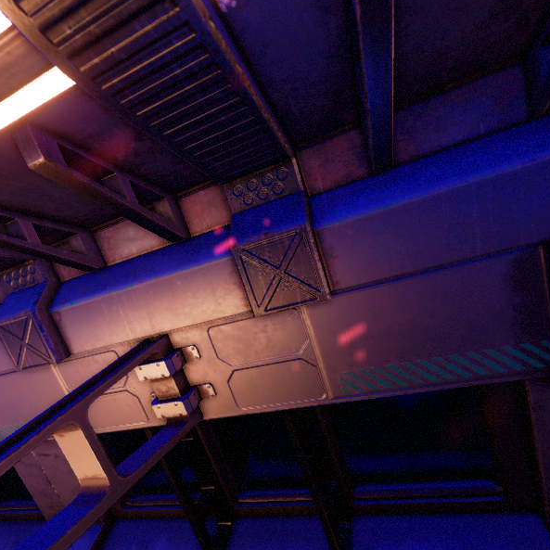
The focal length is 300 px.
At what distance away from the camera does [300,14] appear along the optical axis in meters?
0.87

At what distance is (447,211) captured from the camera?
1.29 meters

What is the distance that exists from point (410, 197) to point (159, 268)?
139cm

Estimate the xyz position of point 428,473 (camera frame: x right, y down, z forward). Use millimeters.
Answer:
(1314, 1691, 2454)

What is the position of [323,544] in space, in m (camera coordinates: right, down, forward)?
(0.41, 2.29, 2.44)

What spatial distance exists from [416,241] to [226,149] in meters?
0.93

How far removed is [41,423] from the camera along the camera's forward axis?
119 cm

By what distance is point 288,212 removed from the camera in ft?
4.72

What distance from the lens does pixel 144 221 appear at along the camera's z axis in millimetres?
1495

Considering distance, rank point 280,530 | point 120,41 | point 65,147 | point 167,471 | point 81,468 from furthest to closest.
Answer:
1. point 280,530
2. point 167,471
3. point 81,468
4. point 65,147
5. point 120,41

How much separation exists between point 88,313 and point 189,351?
0.72 metres

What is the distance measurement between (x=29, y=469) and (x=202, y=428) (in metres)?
2.24

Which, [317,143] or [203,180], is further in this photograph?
[203,180]

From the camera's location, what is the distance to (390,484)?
8.37 feet

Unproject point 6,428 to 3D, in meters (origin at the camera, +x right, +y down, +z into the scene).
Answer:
(-2.24, 1.29, 2.49)

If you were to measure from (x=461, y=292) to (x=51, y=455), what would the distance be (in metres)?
4.12

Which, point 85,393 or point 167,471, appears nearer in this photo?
point 85,393

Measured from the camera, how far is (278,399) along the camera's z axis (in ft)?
5.80

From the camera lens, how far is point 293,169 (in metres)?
1.48

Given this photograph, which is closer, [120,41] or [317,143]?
[120,41]

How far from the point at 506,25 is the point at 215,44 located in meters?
1.05

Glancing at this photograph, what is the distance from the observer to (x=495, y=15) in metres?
1.01

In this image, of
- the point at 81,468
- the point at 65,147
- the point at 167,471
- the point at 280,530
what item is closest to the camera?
the point at 65,147
